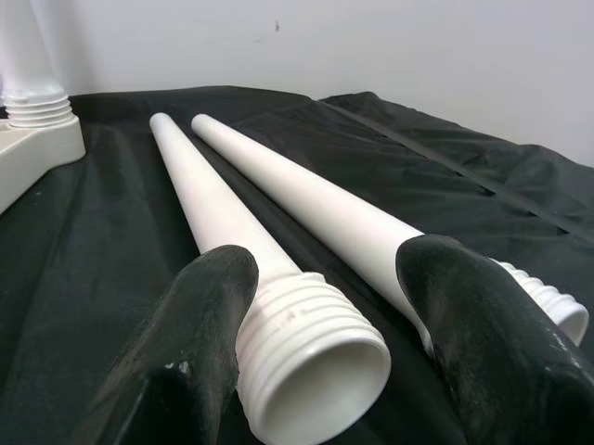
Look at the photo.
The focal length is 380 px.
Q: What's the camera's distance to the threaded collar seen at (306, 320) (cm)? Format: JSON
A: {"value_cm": 9.8}
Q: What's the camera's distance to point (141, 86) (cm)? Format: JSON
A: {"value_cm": 51.7}
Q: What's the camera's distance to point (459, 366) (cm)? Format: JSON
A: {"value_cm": 7.0}
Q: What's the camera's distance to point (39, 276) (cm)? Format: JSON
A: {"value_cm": 18.9}
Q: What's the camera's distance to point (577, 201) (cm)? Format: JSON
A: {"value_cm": 28.5}
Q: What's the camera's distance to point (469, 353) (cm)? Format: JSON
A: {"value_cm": 6.8}
